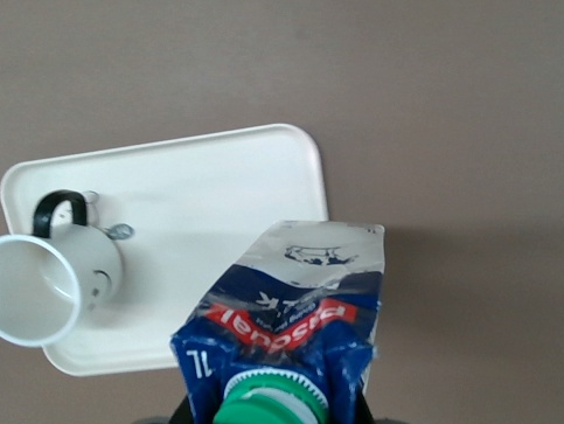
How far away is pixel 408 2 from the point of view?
15.39 inches

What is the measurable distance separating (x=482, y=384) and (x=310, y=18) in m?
0.388

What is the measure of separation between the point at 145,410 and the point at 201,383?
0.405 meters

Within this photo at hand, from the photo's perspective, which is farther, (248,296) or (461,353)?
(461,353)

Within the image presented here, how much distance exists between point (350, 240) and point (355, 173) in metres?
0.182

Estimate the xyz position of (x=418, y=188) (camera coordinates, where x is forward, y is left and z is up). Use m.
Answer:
(0.413, -0.127, 0.022)

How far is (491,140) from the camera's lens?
398mm

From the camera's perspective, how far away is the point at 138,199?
44.8 cm

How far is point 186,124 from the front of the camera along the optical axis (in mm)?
431

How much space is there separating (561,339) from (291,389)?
0.410 meters

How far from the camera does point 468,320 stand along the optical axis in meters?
0.425

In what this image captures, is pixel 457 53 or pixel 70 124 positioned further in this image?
pixel 70 124

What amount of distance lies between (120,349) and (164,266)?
0.104 metres

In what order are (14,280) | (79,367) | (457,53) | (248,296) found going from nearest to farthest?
(248,296), (457,53), (14,280), (79,367)

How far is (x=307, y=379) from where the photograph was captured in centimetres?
12.1

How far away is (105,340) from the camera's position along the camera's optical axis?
47.4 cm

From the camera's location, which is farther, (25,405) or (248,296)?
(25,405)

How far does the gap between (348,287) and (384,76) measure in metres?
0.286

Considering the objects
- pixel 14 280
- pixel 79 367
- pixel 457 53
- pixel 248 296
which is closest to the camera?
pixel 248 296

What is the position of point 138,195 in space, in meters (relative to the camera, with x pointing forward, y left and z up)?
(0.447, 0.138, 0.015)

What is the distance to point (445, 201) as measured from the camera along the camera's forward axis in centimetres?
41.2

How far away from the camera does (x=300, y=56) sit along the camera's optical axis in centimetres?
40.9

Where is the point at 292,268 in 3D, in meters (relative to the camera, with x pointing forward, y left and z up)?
(0.195, -0.005, -0.024)
